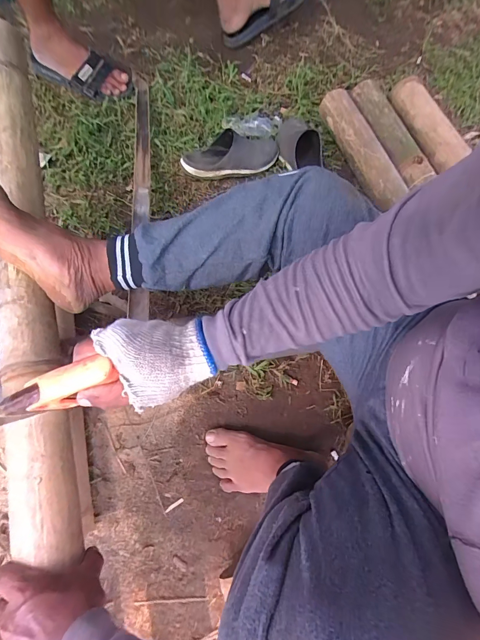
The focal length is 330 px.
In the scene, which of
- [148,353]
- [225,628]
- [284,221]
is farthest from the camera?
[284,221]

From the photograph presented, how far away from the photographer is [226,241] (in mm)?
484

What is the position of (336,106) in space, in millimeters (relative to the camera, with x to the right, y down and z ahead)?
(256, -567, 866)

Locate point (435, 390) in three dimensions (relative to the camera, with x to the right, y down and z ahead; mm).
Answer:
(169, 61, 282)

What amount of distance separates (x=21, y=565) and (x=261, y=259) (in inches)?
18.42

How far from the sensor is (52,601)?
32.6cm

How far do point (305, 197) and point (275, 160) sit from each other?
0.490m

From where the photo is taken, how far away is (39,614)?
1.050 feet

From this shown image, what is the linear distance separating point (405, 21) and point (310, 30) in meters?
0.328

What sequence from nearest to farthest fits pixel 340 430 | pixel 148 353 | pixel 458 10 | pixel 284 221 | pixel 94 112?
pixel 148 353 < pixel 284 221 < pixel 340 430 < pixel 94 112 < pixel 458 10

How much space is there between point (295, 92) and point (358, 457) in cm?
110.5

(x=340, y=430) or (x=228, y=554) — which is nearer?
(x=228, y=554)

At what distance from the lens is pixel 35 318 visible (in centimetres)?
46.0

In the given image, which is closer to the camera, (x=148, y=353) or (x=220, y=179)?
(x=148, y=353)

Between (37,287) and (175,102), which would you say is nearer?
(37,287)

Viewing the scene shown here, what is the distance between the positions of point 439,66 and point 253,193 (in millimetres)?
1100

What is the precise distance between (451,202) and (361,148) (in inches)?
27.06

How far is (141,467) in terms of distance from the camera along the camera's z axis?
1.933 feet

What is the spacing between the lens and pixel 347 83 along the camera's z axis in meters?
1.057

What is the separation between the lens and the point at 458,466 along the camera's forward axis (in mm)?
234

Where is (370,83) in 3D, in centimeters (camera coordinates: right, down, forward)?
(35.9, -64.9, 89.8)

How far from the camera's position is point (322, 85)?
104.7cm

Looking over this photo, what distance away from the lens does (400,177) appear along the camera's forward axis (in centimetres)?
78.6
